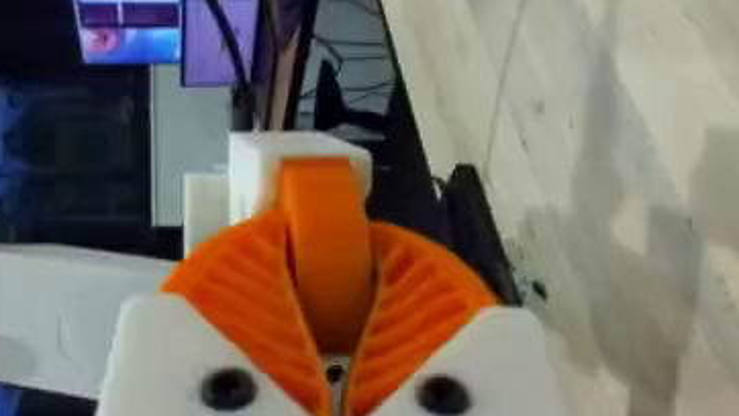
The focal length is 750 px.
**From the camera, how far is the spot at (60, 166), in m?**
2.815 metres from the camera.

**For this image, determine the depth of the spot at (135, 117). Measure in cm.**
Looks like 294.3 centimetres.

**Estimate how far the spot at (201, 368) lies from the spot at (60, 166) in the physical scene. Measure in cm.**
Close to 291.9 centimetres.

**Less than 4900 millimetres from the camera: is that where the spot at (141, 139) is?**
yes

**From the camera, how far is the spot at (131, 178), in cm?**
Estimated at 287.1 centimetres.

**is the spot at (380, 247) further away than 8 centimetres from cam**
yes

